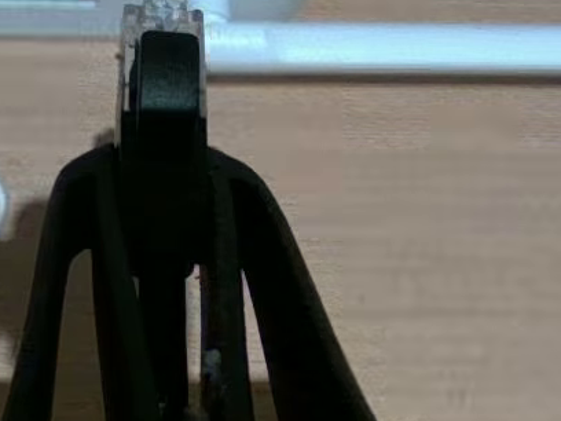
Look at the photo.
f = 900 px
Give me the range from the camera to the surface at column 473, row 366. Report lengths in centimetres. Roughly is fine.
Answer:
roughly 27 centimetres
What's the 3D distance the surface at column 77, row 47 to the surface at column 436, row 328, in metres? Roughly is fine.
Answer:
roughly 0.14 metres
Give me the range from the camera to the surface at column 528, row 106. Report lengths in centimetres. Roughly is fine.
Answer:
roughly 32 centimetres
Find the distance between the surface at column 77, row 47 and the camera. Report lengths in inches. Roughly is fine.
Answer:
roughly 11 inches
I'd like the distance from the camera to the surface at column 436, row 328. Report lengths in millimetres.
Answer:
roughly 278 millimetres
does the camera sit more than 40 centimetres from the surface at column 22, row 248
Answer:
no
